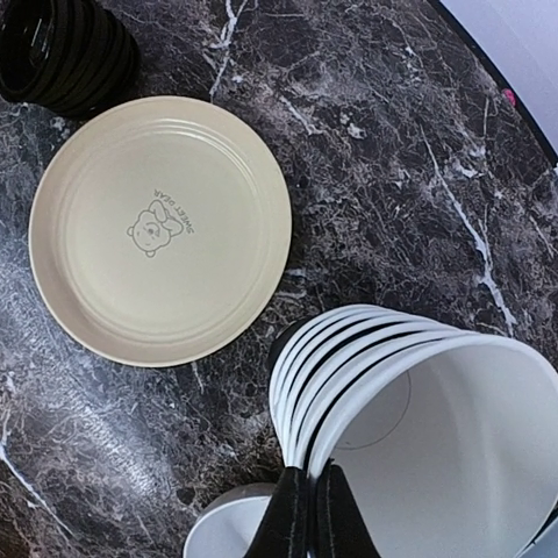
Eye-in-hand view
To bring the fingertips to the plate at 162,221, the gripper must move 112 millimetres to the left, 4 millimetres up and 213 millimetres forward.
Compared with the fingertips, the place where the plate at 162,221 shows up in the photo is higher.
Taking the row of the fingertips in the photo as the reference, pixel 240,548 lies below it.
